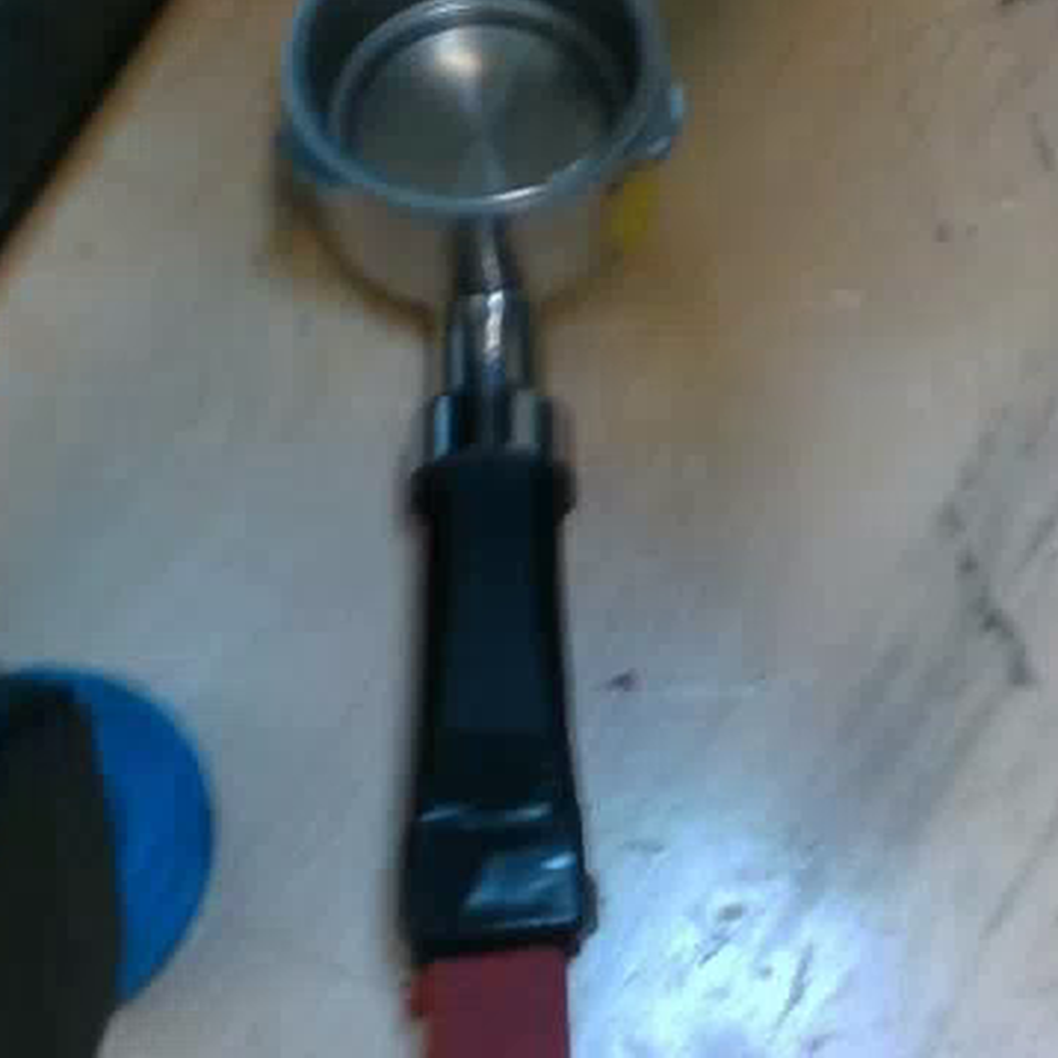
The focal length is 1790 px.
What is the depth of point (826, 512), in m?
0.296
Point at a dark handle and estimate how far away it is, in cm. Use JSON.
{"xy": [495, 834], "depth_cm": 24.5}
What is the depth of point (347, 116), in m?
0.296
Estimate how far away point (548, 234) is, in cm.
27.9
